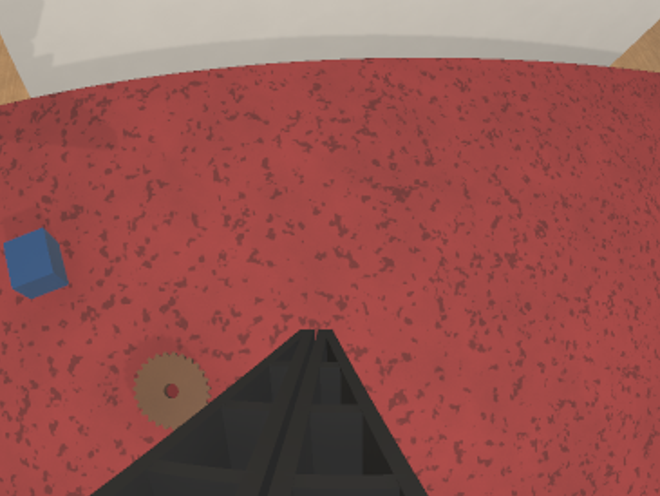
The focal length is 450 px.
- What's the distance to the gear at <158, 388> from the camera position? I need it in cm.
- 22.8 cm.
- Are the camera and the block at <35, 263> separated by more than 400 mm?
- No.
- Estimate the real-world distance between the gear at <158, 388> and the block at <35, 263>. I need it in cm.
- 9.9 cm.
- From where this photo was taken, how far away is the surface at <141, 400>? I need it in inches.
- 8.8 in.
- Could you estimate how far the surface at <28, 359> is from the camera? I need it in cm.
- 22.4 cm.
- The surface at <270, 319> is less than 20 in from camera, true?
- Yes.
